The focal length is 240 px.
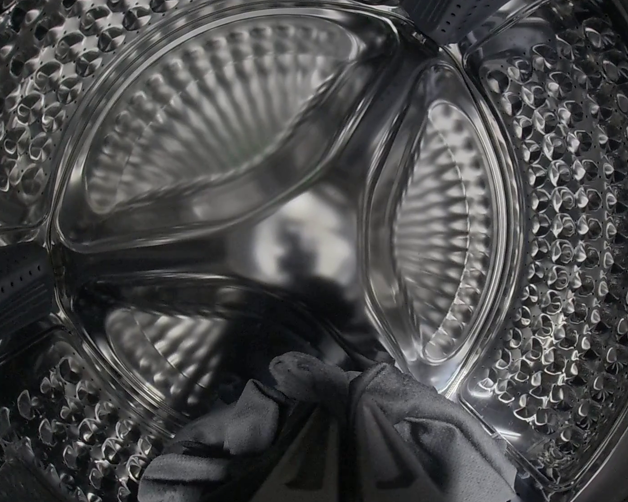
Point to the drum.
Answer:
(596,201)

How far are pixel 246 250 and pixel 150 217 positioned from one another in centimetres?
8.9

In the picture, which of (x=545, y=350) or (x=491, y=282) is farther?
(x=491, y=282)

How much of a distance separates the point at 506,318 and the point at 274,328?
0.827 feet

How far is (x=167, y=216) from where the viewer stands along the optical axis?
17.1cm

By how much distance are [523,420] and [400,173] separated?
261 millimetres

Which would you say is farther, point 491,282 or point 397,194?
point 491,282

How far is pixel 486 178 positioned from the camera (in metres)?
0.224

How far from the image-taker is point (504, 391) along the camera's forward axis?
0.555 feet

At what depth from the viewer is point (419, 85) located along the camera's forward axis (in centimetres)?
18.6

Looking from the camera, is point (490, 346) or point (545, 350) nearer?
point (545, 350)

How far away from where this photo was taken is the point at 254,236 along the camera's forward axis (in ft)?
0.551

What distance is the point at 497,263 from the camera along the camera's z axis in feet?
0.749

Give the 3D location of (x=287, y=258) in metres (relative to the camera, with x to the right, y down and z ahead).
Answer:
(-0.019, 0.006, 0.170)

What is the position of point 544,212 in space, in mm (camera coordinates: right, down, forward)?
(226, -46, 168)

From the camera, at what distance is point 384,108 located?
0.578 ft

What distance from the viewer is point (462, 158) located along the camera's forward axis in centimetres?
21.5

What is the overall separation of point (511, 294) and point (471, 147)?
173 millimetres
